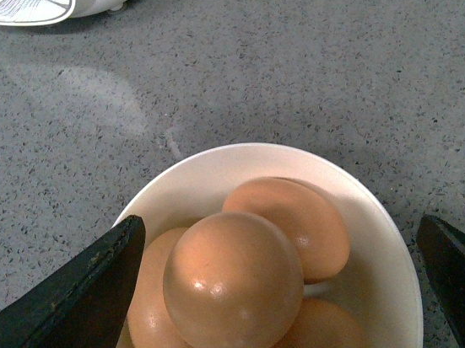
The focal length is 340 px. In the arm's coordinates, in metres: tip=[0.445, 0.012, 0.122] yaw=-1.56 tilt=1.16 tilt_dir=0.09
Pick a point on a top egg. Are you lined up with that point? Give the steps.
Top egg: pixel (231, 281)
Where the gripper would land if lowered straight down: (274, 225)
Gap right in the image ~ -0.010 m
Gap up in the image ~ -0.019 m
Image right, in the arm's axes = (cos(yaw), sin(yaw)) = (cos(-1.56), sin(-1.56)) = (0.011, -1.000)
Image up, in the arm's axes = (-sin(yaw), cos(yaw)) = (1.000, 0.011)
Move = gap right * image right + gap up * image up = -0.010 * (0.011, -1.000) + (-0.019) * (1.000, 0.011) = (-0.019, 0.010) m
Goal = tip + move = (0.445, 0.012) + (-0.019, 0.010) = (0.426, 0.022) m
Length of the move = sqrt((-0.019)**2 + 0.010**2) = 0.021 m
Lined up (within 0.02 m)? 0.021 >= 0.02, so no
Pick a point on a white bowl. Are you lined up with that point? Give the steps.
White bowl: pixel (382, 264)
Where the gripper would land if lowered straight down: (274, 225)
Gap right in the image ~ 0.036 m
Gap up in the image ~ -0.002 m
Image right, in the arm's axes = (cos(yaw), sin(yaw)) = (cos(-1.56), sin(-1.56)) = (0.011, -1.000)
Image up, in the arm's axes = (-sin(yaw), cos(yaw)) = (1.000, 0.011)
Move = gap right * image right + gap up * image up = 0.036 * (0.011, -1.000) + (-0.002) * (1.000, 0.011) = (-0.002, -0.036) m
Goal = tip + move = (0.445, 0.012) + (-0.002, -0.036) = (0.443, -0.024) m
Length of the move = sqrt((-0.002)**2 + (-0.036)**2) = 0.036 m
Lined up (within 0.02 m)? 0.036 >= 0.02, so no
